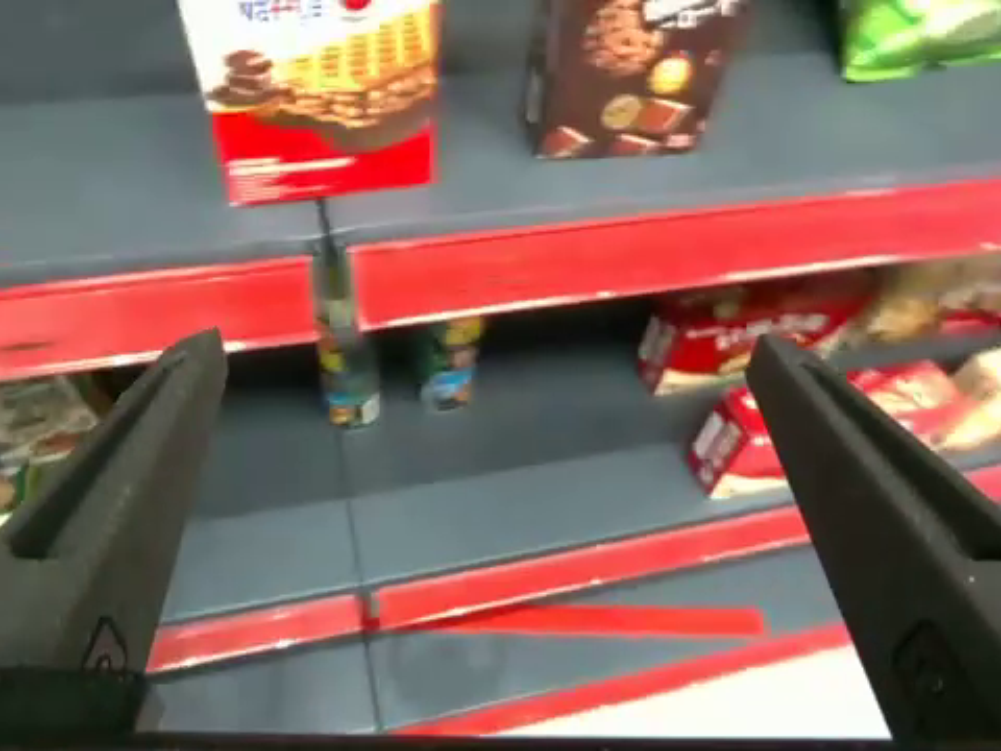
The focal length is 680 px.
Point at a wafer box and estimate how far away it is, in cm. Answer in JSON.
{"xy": [326, 84], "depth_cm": 30.5}
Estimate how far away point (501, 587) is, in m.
0.688
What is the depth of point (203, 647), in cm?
62.5
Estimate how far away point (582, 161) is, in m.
0.388
